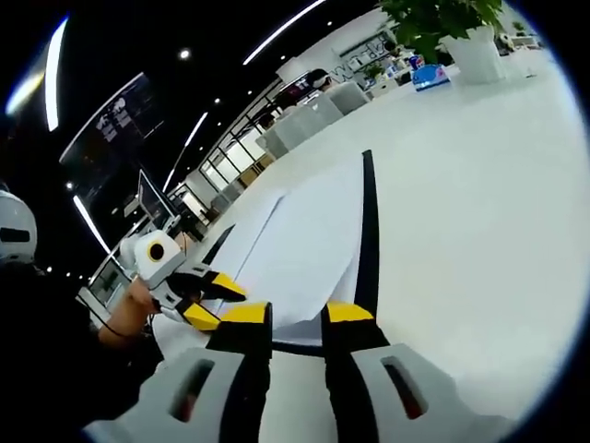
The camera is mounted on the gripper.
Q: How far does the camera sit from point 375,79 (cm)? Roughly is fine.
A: 221
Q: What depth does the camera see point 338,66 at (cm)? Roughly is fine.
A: 350
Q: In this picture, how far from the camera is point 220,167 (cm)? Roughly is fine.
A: 502
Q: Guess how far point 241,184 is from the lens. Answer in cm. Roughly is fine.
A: 528
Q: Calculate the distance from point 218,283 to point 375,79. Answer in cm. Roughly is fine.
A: 324
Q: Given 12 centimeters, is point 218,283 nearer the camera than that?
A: No
